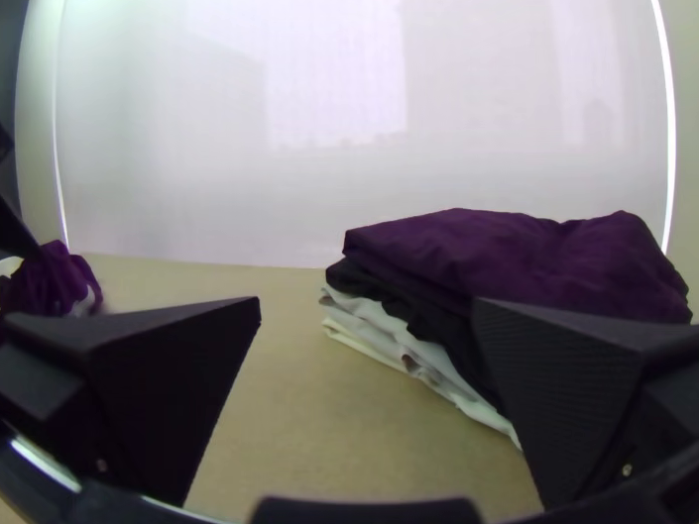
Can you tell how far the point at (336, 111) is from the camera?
roughly 62.2cm
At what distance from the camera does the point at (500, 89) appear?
roughly 53.6cm
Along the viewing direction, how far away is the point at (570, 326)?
roughly 5.7cm
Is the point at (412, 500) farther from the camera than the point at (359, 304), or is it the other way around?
the point at (359, 304)
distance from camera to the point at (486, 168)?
roughly 59.4cm
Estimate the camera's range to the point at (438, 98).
roughly 56.9cm
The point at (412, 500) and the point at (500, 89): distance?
roughly 64.5cm
